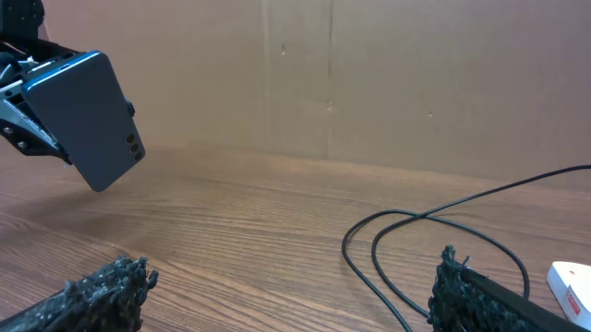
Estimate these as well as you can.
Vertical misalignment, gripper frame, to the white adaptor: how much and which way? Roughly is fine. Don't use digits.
down by six inches
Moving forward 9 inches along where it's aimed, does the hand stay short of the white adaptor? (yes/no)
no
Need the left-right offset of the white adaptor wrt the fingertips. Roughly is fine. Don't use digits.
right by eleven inches
